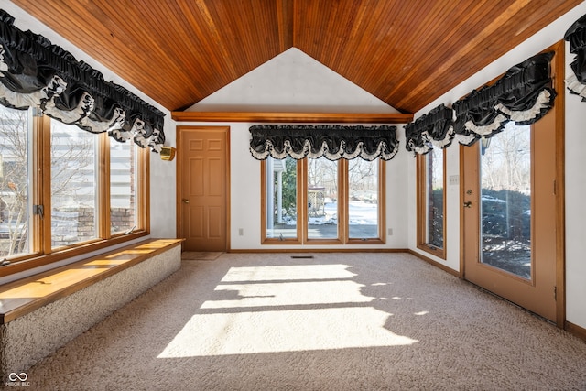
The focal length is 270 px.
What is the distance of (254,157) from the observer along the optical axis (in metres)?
4.73

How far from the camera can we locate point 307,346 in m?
1.94

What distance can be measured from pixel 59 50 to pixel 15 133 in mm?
741

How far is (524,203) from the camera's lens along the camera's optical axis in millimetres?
2553

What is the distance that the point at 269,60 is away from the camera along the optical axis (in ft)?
15.8

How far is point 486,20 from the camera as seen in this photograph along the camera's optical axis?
94.8 inches

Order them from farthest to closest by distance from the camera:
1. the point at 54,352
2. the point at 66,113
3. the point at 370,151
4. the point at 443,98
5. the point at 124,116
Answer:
the point at 370,151 → the point at 443,98 → the point at 124,116 → the point at 66,113 → the point at 54,352

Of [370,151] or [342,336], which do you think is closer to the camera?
[342,336]

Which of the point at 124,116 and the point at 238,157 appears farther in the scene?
the point at 238,157

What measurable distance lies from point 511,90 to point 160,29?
134 inches

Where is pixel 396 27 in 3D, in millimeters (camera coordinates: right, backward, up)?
(1152, -3043, 1858)

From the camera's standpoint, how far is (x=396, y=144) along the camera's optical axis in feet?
15.6

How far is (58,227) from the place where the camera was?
256 centimetres

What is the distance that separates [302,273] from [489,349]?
2.17 metres

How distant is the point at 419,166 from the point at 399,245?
1.45m

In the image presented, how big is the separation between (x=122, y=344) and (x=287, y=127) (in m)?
3.72

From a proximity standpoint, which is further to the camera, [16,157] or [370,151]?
[370,151]

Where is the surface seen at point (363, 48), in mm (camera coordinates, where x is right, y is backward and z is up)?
(971, -3754, 2004)

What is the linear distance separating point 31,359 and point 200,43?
134 inches

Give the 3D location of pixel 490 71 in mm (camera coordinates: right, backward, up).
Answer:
(2079, -2891, 1302)

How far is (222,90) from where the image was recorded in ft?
15.9

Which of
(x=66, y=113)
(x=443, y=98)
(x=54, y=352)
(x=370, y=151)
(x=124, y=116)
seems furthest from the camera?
(x=370, y=151)

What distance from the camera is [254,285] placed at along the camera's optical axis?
10.6 ft
